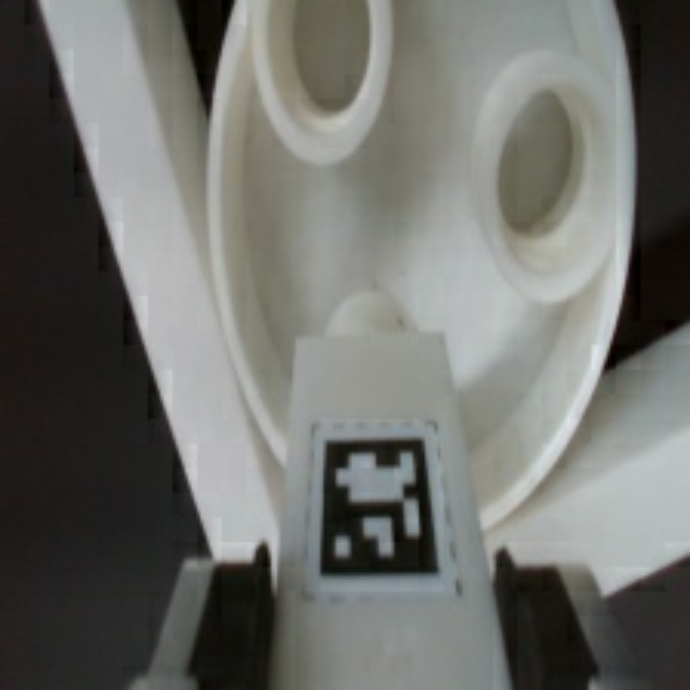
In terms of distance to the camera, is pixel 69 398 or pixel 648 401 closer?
pixel 648 401

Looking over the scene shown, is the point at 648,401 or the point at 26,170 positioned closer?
the point at 648,401

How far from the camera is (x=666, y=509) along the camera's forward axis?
12.6 cm

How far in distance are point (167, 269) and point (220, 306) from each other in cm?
1.4

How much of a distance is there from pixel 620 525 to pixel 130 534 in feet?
0.525

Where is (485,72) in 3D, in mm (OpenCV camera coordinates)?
(37, -41, 133)

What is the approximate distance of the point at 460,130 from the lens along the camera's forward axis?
0.137 m

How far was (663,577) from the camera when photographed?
6.33 inches

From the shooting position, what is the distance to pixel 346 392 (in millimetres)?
92

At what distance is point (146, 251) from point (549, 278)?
0.103 m

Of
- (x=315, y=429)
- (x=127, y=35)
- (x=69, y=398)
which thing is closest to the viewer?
(x=315, y=429)

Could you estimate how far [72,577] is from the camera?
7.29 inches

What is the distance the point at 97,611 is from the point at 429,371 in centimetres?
15.5

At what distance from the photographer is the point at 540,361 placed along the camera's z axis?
0.144 m

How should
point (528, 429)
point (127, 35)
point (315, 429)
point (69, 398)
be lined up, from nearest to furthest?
point (315, 429) < point (127, 35) < point (528, 429) < point (69, 398)

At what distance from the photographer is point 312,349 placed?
9.8cm

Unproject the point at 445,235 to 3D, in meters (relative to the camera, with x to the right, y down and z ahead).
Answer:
(0.028, -0.017, 0.143)

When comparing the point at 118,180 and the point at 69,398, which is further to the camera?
the point at 69,398

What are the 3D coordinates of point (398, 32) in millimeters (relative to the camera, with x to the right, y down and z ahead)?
(13, -48, 134)

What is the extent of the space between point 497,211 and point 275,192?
65 millimetres

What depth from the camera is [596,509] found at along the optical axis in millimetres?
127

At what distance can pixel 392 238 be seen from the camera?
0.145 meters
